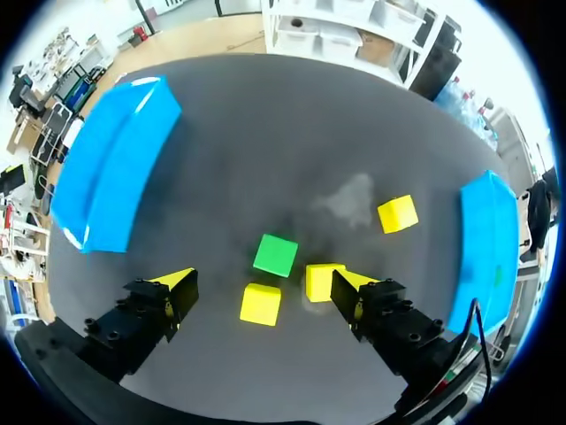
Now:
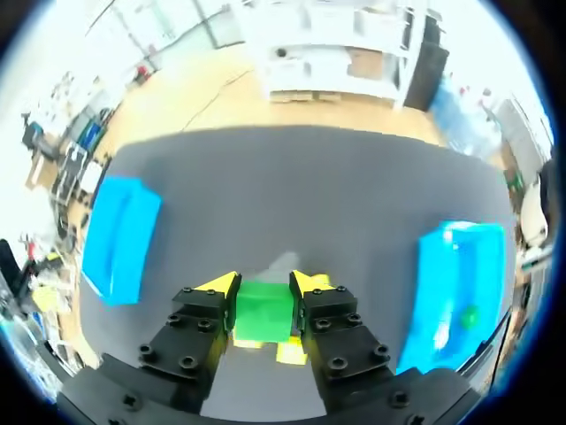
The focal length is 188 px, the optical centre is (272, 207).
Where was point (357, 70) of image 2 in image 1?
[366, 54]
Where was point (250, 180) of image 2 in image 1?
[304, 98]
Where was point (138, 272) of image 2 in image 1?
[127, 207]
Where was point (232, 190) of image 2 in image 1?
[281, 105]
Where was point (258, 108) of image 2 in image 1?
hidden
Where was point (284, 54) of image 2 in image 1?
[299, 24]
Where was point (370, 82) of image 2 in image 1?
[377, 68]
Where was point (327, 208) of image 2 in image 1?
[389, 139]
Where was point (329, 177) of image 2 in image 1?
[385, 113]
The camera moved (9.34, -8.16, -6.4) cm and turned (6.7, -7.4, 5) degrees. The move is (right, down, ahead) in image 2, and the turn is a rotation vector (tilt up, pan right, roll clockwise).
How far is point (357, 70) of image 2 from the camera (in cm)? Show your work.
Same point in image 1: (366, 54)
Lens distortion: too large to triangulate
Estimated depth ≈ 102.5 cm
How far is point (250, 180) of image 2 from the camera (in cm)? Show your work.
Same point in image 1: (304, 98)
Lens distortion: too large to triangulate
Estimated depth ≈ 29.0 cm
